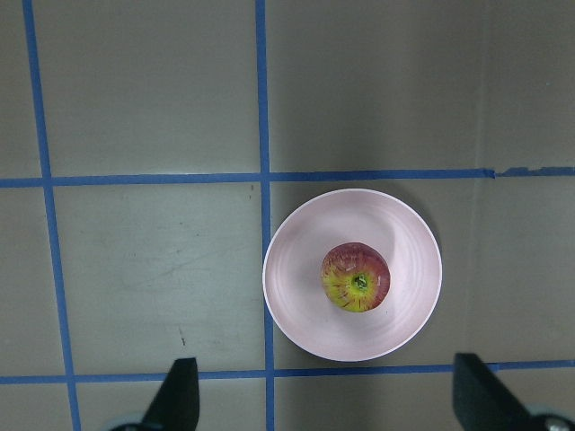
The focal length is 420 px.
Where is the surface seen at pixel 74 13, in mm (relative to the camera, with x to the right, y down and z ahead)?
(-227, -210, 432)

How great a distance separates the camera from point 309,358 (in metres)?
0.51

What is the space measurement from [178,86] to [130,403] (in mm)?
386

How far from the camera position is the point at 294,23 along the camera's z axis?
0.44 m

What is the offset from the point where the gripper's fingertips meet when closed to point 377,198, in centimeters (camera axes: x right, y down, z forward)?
(8.2, -7.6, 29.2)

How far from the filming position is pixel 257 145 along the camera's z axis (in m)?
0.46

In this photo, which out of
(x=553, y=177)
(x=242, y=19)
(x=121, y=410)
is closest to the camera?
(x=242, y=19)

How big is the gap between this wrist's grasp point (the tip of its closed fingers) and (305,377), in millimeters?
380

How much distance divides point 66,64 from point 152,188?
0.515 ft

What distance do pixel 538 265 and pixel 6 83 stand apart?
0.63m

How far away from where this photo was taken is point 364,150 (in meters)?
0.46

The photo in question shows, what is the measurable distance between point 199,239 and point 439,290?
289 mm

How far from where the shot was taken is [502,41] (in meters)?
0.45

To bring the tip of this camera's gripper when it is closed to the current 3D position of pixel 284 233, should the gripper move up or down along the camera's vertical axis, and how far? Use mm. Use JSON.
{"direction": "up", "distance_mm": 37}

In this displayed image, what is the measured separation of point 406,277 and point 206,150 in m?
0.27

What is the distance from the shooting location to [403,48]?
0.45 meters

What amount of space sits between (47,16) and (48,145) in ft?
0.44

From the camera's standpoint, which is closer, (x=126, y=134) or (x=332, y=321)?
(x=126, y=134)

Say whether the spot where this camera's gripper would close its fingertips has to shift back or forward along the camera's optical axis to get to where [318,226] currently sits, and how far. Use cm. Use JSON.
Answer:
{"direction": "forward", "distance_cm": 31.3}

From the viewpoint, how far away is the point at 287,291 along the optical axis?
485mm

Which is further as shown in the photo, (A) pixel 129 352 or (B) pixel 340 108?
(A) pixel 129 352

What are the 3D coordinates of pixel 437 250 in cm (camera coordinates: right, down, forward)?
(16.0, 4.0, 45.8)

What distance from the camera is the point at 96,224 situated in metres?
0.47

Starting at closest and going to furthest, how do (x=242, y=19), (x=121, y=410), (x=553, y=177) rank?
1. (x=242, y=19)
2. (x=553, y=177)
3. (x=121, y=410)

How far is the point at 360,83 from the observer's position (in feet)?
1.48

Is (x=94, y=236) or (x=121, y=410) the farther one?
(x=121, y=410)

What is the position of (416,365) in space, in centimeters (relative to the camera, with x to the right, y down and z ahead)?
(15.4, 18.7, 51.2)
